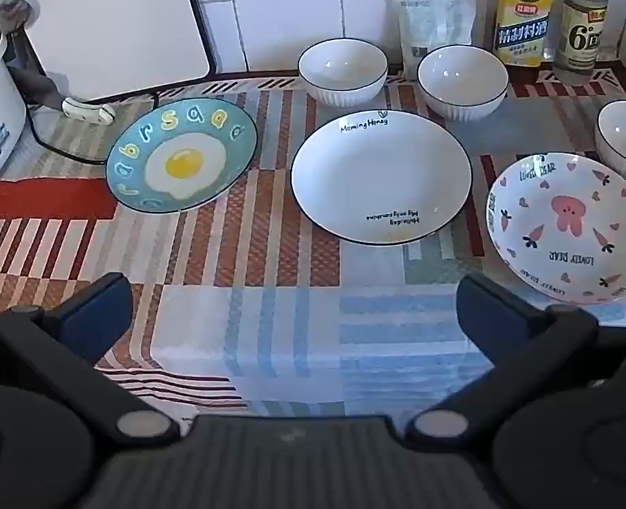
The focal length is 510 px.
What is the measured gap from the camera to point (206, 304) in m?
0.494

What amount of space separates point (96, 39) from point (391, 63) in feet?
1.371

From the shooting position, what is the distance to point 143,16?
0.576 m

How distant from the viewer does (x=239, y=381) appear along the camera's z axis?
0.482m

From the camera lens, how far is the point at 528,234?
50.6 centimetres

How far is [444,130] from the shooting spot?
0.571 metres

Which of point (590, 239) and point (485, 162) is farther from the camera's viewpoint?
point (485, 162)

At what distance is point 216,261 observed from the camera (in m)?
0.521

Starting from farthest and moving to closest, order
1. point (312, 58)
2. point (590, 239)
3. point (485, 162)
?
1. point (312, 58)
2. point (485, 162)
3. point (590, 239)

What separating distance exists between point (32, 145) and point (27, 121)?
6.4cm

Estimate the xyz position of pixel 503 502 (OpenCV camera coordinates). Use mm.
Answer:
(23, 30, 52)

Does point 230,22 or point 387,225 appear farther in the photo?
point 230,22

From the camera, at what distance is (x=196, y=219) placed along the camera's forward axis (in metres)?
0.553

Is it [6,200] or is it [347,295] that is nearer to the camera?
[347,295]

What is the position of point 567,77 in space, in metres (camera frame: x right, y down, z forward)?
(0.369, -0.240, 0.627)

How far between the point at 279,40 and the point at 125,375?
476mm

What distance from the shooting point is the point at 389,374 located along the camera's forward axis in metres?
0.472

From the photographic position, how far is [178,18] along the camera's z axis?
58.7 centimetres

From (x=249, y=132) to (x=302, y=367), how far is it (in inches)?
11.81

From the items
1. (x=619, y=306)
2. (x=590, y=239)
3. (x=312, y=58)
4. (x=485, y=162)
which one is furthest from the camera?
(x=312, y=58)

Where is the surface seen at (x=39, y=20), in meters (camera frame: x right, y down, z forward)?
(-0.369, -0.303, 0.551)

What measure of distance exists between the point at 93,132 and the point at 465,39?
0.531 meters

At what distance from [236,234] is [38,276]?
240 mm
